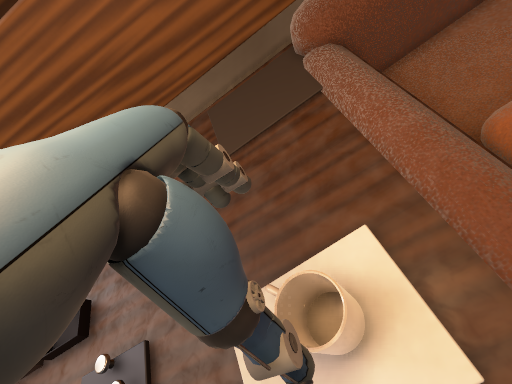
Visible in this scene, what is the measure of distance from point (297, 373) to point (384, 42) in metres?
0.803

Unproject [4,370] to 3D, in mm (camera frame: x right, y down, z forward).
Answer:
(-62, 44, 70)

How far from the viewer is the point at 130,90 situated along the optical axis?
100.8 cm

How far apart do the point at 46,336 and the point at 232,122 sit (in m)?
0.729

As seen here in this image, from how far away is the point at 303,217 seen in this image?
52.6cm

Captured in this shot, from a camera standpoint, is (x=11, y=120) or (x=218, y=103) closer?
(x=218, y=103)

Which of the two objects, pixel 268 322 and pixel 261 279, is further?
pixel 261 279

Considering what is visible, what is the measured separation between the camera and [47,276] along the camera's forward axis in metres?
0.072

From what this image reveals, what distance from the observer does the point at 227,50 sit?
1.012 m

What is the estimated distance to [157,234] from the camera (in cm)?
11.0

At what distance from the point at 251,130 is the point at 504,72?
569mm

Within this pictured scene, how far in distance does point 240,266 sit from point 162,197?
0.053 m

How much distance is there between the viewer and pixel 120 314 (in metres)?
0.647

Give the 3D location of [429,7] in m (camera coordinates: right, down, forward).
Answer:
(0.428, -0.455, 0.705)

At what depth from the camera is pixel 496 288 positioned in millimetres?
344

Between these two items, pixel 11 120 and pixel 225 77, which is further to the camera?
pixel 225 77

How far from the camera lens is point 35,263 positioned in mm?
70

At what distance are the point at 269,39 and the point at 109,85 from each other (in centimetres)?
140.7

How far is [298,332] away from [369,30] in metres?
0.701

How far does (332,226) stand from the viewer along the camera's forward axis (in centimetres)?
48.9

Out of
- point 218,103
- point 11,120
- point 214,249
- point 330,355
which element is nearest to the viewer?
point 214,249

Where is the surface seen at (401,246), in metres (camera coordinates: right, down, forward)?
(0.213, 0.080, 0.419)

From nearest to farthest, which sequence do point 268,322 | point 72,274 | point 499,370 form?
1. point 72,274
2. point 268,322
3. point 499,370
